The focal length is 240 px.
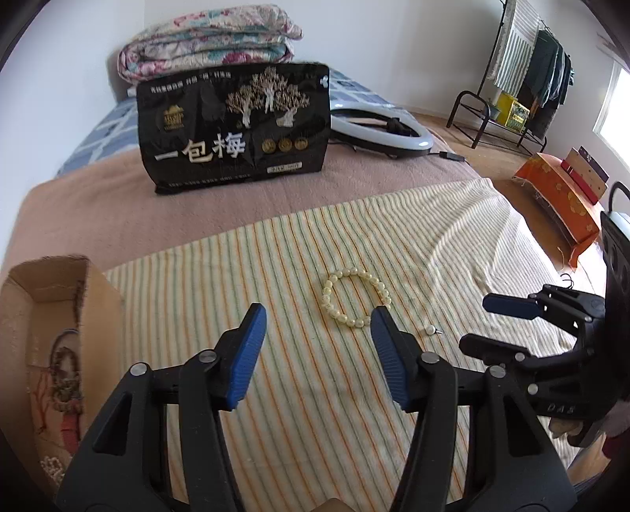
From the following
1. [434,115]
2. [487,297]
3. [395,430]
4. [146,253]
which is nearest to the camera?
[395,430]

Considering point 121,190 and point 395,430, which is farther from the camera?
point 121,190

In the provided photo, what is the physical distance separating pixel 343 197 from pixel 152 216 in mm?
239

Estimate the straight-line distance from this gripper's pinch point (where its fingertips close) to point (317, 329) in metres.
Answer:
0.067

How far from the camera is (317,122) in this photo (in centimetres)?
27.2

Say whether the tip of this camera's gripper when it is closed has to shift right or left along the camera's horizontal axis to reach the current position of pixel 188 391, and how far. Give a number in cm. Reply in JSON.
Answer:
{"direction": "left", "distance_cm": 3.7}

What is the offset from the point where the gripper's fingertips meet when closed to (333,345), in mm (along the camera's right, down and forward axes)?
(14, 43, 51)

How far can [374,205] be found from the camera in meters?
0.288

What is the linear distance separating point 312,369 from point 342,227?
0.152m

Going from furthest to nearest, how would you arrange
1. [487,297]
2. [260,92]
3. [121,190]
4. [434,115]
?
[434,115] → [121,190] → [260,92] → [487,297]

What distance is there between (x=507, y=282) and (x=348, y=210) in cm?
23.4

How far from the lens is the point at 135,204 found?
25.2 centimetres

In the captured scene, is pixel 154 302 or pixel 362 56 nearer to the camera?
pixel 154 302

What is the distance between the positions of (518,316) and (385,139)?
0.319 m

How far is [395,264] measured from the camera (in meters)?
0.238

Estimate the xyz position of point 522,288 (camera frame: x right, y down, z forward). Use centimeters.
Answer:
(28.3, 5.4, 23.9)

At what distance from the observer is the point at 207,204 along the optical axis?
0.264 metres

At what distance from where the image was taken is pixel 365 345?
0.604 ft

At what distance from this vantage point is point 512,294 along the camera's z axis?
0.751ft

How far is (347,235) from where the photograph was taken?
255mm

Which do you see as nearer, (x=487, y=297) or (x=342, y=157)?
(x=487, y=297)

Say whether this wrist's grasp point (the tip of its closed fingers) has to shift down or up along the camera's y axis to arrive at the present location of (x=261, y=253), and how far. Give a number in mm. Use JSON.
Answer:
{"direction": "up", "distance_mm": 30}

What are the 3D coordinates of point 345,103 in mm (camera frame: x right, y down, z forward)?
(71, -341, 497)

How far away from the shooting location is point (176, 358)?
15.5cm

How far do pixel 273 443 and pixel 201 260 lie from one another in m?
0.171

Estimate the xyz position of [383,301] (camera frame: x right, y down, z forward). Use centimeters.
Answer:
(6.1, 4.8, 21.0)

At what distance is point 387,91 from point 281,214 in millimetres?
1743
